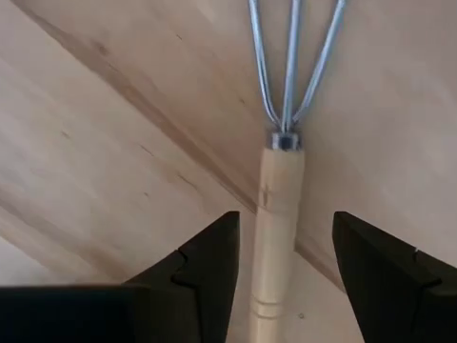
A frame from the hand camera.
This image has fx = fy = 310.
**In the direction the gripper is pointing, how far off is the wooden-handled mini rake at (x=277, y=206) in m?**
Along the gripper's pointing direction, the wooden-handled mini rake at (x=277, y=206) lies ahead of the fingertips by 0.015 meters.

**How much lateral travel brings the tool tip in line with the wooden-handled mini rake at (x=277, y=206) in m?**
The left/right displacement of the wooden-handled mini rake at (x=277, y=206) relative to the tool tip is 0.003 meters to the left.

